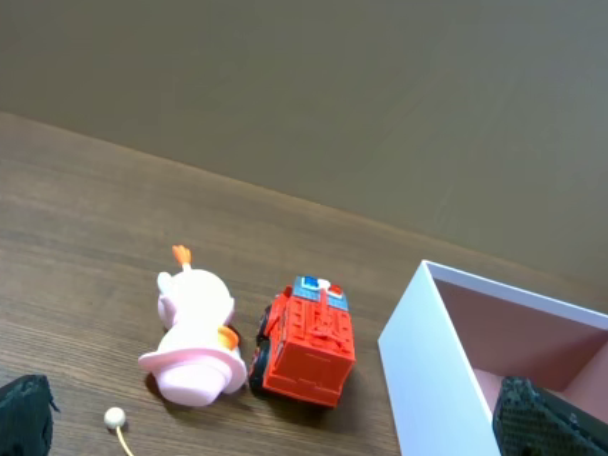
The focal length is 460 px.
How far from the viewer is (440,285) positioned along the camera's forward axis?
1.258ft

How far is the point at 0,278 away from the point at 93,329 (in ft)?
0.275

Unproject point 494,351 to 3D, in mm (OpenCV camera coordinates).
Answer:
(171, 111, 422)

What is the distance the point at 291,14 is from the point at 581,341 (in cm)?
43.9

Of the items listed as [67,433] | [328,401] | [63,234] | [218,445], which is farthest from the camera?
[63,234]

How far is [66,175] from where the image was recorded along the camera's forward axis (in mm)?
482

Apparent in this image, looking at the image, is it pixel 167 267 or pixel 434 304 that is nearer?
pixel 434 304

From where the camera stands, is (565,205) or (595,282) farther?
(595,282)

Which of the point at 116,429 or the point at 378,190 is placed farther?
the point at 378,190

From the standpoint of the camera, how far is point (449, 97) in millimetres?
572

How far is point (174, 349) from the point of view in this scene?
0.894ft

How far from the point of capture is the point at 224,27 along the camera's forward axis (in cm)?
52.7

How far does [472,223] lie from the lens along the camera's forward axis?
658 millimetres

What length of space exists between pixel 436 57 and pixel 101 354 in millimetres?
474

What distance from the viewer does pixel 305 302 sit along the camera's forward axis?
0.315 metres

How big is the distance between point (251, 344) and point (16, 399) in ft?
0.945

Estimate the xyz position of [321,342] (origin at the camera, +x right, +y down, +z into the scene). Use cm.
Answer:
(1.0, 7.1, 28.7)

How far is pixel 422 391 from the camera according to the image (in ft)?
1.071

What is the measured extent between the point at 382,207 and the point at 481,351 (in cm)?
26.8

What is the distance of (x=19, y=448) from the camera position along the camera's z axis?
80 millimetres

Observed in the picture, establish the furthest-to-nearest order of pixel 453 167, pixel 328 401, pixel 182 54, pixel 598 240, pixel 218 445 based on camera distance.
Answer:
pixel 598 240 → pixel 453 167 → pixel 182 54 → pixel 328 401 → pixel 218 445

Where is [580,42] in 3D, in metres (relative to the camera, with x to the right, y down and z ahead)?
(0.314, -0.212, 0.544)

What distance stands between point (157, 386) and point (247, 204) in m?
0.305
